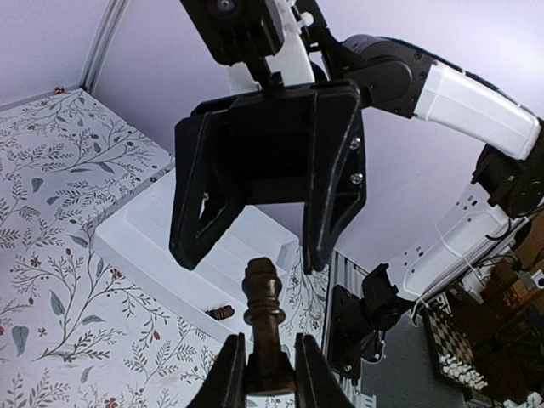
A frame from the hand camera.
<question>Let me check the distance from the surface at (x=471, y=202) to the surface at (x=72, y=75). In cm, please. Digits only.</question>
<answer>81.7</answer>
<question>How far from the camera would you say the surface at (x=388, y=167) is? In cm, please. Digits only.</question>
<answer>56.7</answer>
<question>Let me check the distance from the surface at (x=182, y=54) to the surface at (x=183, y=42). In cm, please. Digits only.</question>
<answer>2.8</answer>
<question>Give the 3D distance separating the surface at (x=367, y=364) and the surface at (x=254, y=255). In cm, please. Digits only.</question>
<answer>29.0</answer>
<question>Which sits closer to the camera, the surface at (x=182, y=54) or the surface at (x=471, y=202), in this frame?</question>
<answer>surface at (x=471, y=202)</answer>
